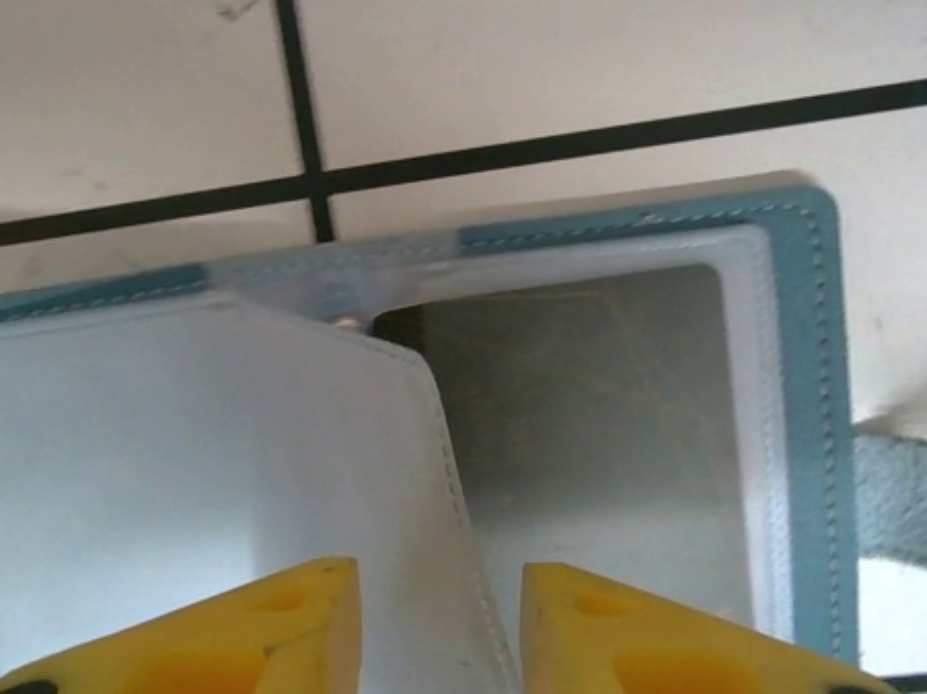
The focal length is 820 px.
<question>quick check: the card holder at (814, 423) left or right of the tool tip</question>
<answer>right</answer>
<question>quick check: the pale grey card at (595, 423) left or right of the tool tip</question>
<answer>right</answer>
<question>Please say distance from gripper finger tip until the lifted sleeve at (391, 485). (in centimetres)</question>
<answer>3.6 centimeters</answer>
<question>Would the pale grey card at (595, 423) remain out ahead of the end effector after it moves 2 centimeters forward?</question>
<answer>yes</answer>
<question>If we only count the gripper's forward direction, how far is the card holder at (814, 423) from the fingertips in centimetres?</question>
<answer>3.6 centimeters</answer>
